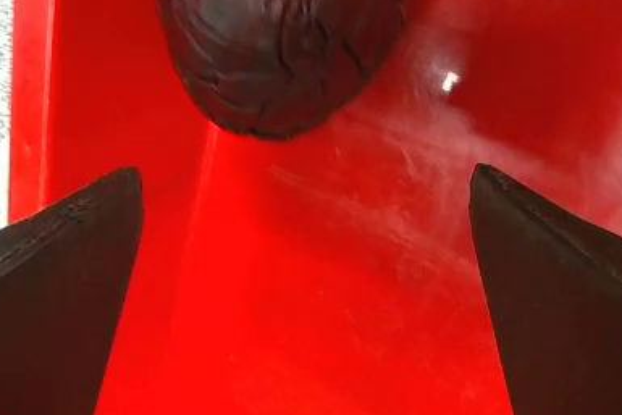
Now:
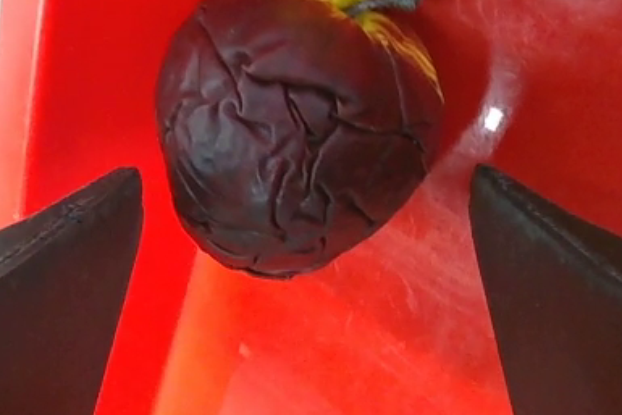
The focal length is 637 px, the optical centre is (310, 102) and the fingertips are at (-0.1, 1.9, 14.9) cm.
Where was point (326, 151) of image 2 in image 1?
out of view
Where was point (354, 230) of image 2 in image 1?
[348, 75]
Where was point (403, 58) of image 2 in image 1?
out of view
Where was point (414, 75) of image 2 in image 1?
out of view
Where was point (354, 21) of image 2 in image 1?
out of view
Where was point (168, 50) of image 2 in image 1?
out of view
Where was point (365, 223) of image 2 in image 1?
[357, 70]
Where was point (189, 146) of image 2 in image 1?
[197, 1]
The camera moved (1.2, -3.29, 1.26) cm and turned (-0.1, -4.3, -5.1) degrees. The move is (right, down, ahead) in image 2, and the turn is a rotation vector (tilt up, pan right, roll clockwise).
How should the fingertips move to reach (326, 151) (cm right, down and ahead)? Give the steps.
In image 1: out of view, so can't triangulate
Depth by eye ≈ 12.1 cm
Right of the camera = (x − centre x) × depth / focal length = (326 − 310) × 12.1 / 637 = 0.3 cm
Down from the camera = (y − centre y) × depth / focal length = (151 − 102) × 12.1 / 637 = 0.9 cm
From the fingertips = (right, down, depth) − fingertips = (0.3, 0.9, 12.1) − (-0.1, 1.9, 14.9) = (0.4, -1.0, -2.8) cm
Between the fingers? no
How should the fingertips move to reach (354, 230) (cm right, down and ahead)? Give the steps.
In image 1: (348, 75)
Lens distortion: small
Without the rotation = (348, 75) rotated by (0.1, 4.3, 5.1) degrees = (399, 79)
Parallax in y = 79 − 230 = -151 px
Pixels from centre = 79 − 102 = -23 px
Depth = (focal length × move down − pixels from centre × move ahead) / parallax = (637 × (-3.29) − (-23) × 1.26) / (-151) = (-2095.73 − (-28.98)) / (-151) = -2066.75 / (-151) = 13.7 cm
Right of the camera = (x − centre x) × depth / focal length = (354 − 310) × 13.7 / 637 = 0.9 cm
Down from the camera = (y − centre y) × depth / focal length = (230 − 102) × 13.7 / 637 = 2.8 cm
From the fingertips = (right, down, depth) − fingertips = (0.9, 2.8, 13.7) − (-0.1, 1.9, 14.9) = (1.0, 0.9, -1.2) cm
Between the fingers? yes
